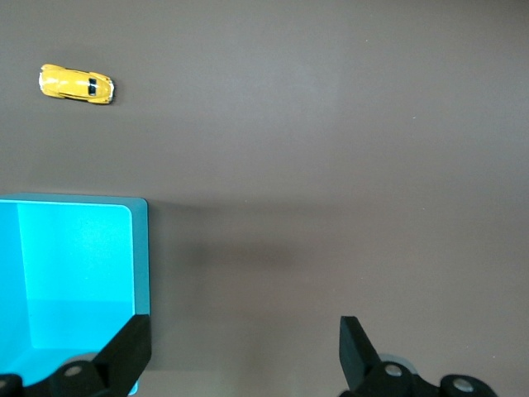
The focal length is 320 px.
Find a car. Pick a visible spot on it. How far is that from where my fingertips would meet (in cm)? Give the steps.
Where the fingertips would meet: pixel (247, 323), depth ≈ 16.4 cm
Car: pixel (77, 85), depth ≈ 49.1 cm
Forward = object depth - fingertip depth = 49.1 - 16.4 = 32.7 cm
Right of the fingertips ≈ -28.3 cm
Down from the fingertips ≈ -24.2 cm
Distance = √(forward² + right² + down²) = √(32.7² + (-28.3)² + (-24.2)²) = 49.6 cm
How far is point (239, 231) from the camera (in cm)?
57.9
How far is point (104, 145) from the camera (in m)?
0.538
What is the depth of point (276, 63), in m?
0.524
